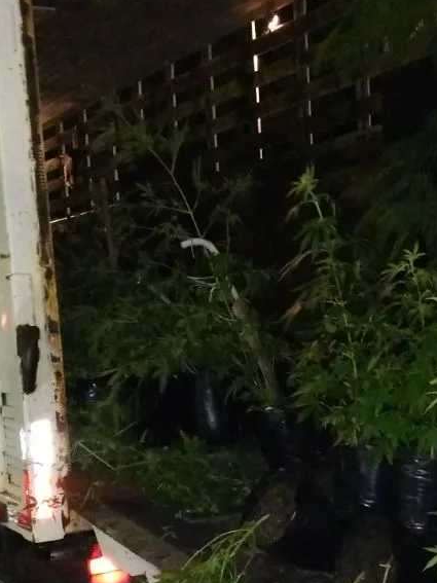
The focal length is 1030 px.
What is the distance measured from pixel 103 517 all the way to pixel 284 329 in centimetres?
172

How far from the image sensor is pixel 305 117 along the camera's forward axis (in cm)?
782

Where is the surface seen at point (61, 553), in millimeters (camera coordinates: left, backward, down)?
(575, -3707, 952)

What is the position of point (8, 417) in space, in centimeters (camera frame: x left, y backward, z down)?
(72, -359, 44)

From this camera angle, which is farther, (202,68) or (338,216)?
(202,68)

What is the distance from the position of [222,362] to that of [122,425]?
0.69m

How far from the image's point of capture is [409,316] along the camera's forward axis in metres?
4.33

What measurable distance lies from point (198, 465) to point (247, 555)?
3.99 feet

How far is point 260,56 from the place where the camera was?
331 inches

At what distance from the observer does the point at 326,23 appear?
7.28 metres

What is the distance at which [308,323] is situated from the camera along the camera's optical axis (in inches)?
226

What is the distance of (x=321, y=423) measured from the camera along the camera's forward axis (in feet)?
14.4

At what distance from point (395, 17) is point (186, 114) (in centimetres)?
561

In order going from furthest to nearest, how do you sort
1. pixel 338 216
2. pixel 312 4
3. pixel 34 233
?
pixel 312 4 → pixel 338 216 → pixel 34 233

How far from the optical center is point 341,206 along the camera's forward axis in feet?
21.9

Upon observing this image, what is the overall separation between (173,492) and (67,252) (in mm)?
3082

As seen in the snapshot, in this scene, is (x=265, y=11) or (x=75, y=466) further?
(x=265, y=11)

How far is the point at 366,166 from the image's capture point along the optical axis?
6909 mm

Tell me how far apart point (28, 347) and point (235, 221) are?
3.03 m

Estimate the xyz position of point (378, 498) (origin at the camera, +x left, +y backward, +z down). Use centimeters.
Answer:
(-68, -431, 88)

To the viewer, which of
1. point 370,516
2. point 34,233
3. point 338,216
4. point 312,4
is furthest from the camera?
point 312,4

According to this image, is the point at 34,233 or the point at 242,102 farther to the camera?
the point at 242,102

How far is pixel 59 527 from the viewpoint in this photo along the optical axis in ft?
11.7
